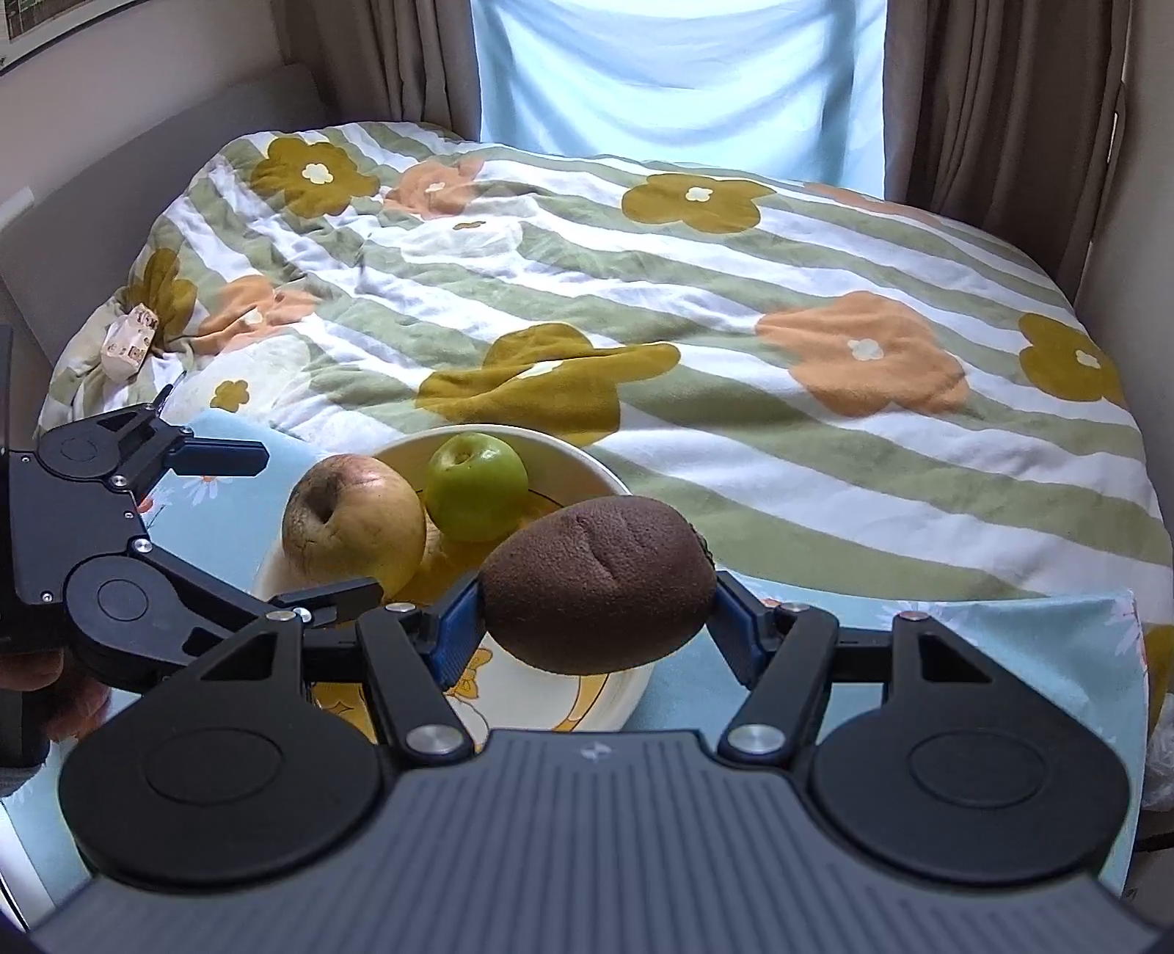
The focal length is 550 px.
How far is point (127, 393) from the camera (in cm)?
73.1
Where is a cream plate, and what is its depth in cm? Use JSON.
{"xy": [583, 463], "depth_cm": 27.0}
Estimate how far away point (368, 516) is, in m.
0.22
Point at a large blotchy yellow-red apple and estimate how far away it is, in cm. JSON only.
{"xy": [352, 525], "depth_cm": 21.7}
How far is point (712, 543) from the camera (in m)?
0.48
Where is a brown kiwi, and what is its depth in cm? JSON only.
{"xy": [598, 587], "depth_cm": 11.4}
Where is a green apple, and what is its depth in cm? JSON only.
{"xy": [477, 495], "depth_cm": 24.8}
